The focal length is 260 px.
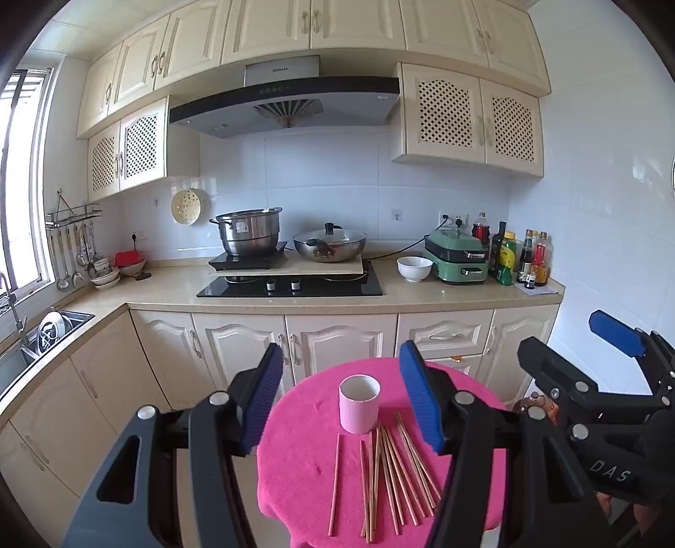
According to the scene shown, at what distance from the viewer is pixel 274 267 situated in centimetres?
104.0

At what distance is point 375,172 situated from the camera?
49.47 inches

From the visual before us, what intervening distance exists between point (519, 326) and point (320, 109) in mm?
1272

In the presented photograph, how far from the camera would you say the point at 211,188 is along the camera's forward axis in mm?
1294

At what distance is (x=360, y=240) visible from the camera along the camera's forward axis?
1.051 m

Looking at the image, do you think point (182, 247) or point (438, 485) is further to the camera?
point (182, 247)

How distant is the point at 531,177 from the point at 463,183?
0.410m

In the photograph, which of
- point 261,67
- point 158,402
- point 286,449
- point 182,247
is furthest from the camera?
point 182,247

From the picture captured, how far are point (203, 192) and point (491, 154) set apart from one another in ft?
4.984

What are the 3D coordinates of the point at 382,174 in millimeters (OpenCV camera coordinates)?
(220, -563, 1259)

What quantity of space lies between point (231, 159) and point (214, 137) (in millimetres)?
182

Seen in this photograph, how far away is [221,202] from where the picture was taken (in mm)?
1325

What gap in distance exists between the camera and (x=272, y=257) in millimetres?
1051

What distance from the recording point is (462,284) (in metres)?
1.020

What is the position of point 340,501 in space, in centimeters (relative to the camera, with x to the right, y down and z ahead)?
(0.2, 37.6, 32.6)

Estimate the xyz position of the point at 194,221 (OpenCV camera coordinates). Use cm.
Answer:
(-87.2, -36.4, 135.9)

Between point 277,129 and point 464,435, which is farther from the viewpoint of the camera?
point 277,129

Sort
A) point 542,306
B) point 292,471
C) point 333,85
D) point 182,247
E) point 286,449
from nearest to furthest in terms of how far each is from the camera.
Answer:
1. point 292,471
2. point 286,449
3. point 333,85
4. point 542,306
5. point 182,247

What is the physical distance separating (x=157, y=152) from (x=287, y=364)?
1186 mm

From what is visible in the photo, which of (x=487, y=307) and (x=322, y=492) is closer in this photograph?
(x=322, y=492)

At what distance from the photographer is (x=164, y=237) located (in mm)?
1393

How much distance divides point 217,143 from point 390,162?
0.968 m

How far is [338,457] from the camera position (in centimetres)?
42.1
